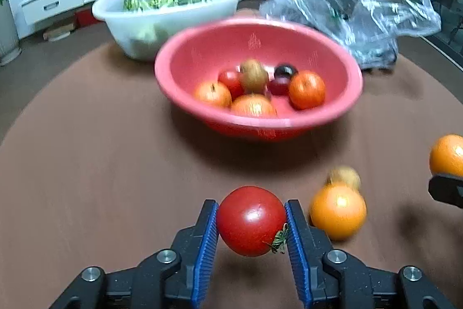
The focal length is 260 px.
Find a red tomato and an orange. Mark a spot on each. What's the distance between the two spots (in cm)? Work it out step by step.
Red tomato: pixel (250, 215), depth ≈ 10.3 cm
Orange: pixel (452, 153), depth ≈ 12.2 cm
Offset across the image ≈ 12.8 cm
Depth offset = 12.2 - 10.3 = 1.9 cm
Total distance = √(offset across the image² + depth offset²) = √(12.8² + 1.9²) = 12.9 cm
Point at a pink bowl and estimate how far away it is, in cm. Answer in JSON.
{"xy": [193, 58], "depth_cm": 26.5}
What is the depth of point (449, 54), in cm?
165.3
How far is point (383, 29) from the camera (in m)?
0.253
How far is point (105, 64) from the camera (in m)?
0.319
